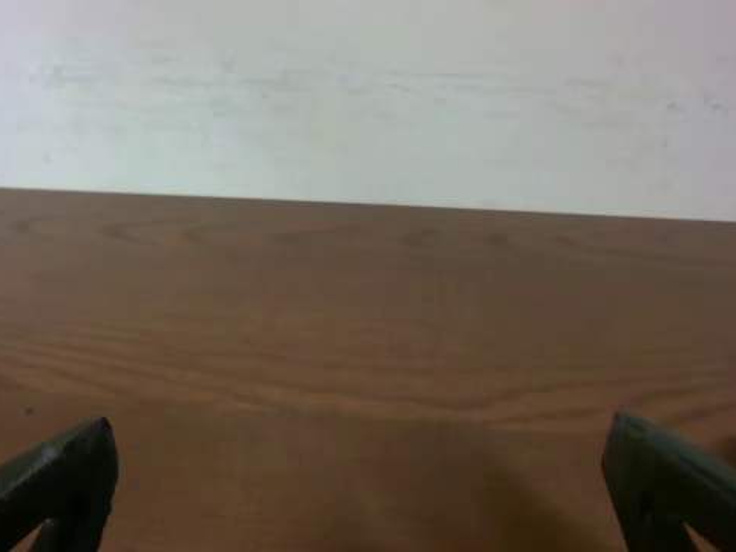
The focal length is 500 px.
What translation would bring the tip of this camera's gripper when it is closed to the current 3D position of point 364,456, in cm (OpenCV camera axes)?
(0.0, 7.2, 19.8)

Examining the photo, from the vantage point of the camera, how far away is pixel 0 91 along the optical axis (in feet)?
1.893

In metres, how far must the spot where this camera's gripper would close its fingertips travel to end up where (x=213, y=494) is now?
0.210

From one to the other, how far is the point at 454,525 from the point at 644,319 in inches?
10.24

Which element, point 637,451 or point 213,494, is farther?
point 213,494

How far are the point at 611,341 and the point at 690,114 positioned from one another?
285 millimetres

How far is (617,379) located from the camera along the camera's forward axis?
0.354 meters

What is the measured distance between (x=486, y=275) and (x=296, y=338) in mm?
193

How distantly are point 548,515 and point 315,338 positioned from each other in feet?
0.653

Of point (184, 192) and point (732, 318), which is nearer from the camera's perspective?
point (732, 318)

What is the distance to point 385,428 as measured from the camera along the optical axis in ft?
1.023

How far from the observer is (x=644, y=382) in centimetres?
35.2

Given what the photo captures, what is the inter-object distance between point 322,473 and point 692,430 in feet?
0.765

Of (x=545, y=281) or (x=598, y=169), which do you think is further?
(x=598, y=169)

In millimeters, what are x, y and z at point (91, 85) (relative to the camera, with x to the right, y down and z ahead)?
(-320, -220, 562)

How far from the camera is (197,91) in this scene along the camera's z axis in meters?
0.552

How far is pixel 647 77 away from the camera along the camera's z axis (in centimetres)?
49.9

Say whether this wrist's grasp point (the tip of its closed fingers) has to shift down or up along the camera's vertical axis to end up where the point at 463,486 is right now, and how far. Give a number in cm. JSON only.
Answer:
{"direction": "down", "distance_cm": 8.3}

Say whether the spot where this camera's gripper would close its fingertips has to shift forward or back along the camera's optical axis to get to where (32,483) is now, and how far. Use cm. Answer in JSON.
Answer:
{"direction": "back", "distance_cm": 2.4}

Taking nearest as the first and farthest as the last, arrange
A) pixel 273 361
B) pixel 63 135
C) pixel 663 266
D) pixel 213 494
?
pixel 213 494
pixel 273 361
pixel 663 266
pixel 63 135

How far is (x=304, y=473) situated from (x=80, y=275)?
31.2 cm

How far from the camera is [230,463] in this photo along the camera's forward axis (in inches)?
11.23

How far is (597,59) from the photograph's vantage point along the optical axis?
19.53 inches

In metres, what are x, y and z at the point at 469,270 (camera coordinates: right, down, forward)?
(0.096, -0.005, 0.475)

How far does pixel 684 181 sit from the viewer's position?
545 millimetres

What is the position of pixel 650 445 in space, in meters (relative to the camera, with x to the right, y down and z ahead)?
(0.046, 0.028, 0.082)

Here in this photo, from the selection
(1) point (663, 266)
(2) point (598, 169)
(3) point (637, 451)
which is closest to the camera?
(3) point (637, 451)
